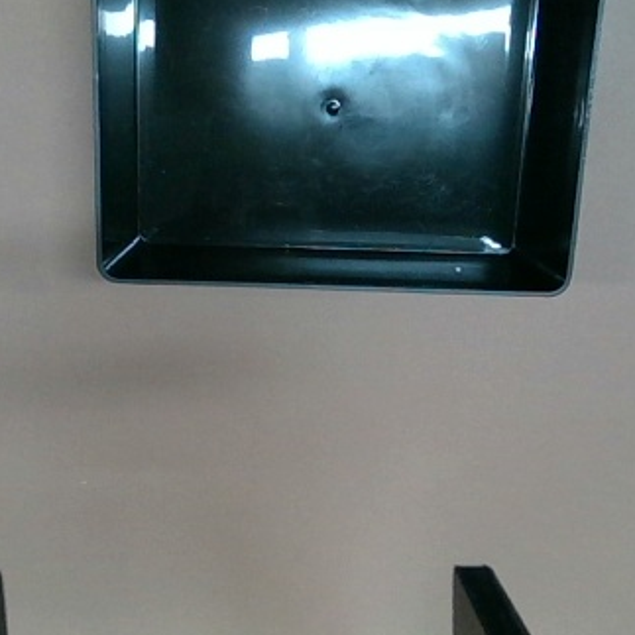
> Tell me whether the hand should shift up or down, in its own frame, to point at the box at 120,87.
up
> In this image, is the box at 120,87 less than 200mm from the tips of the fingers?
no
